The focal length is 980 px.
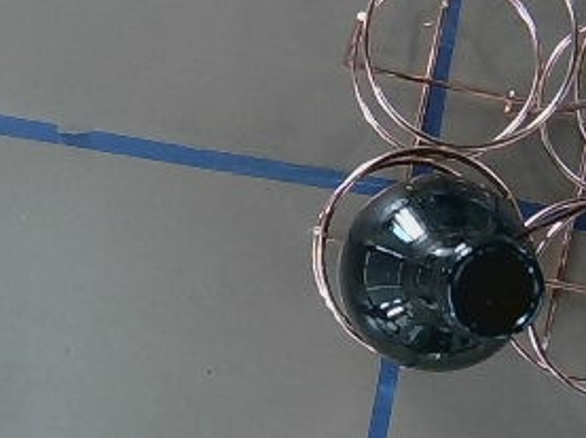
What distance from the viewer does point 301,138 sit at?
0.509 metres

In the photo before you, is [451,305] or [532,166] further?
[532,166]

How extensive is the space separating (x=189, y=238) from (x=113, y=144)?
62mm

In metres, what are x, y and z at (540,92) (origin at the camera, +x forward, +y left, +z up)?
(0.482, -0.121, 0.062)

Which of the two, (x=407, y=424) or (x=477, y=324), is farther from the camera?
(x=407, y=424)

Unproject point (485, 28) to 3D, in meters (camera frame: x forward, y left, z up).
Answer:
(0.509, -0.099, 0.098)

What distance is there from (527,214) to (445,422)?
11.7cm

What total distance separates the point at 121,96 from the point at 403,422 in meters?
0.224

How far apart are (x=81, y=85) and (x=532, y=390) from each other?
0.282 metres

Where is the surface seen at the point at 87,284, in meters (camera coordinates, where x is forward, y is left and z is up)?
(0.509, 0.107, -0.034)

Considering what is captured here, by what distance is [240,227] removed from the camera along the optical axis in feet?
1.670

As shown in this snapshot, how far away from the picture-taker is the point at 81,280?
509 mm

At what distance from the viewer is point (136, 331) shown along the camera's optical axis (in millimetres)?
509

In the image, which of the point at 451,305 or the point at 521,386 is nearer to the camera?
the point at 451,305

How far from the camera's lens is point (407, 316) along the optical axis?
329 millimetres

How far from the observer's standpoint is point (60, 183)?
1.672 feet

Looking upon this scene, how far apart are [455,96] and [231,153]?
0.392 feet

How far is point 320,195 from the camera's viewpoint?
50.9 centimetres

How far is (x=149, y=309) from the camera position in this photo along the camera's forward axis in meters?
0.509

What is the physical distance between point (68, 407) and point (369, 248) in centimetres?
23.6

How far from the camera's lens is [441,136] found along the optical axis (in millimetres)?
509
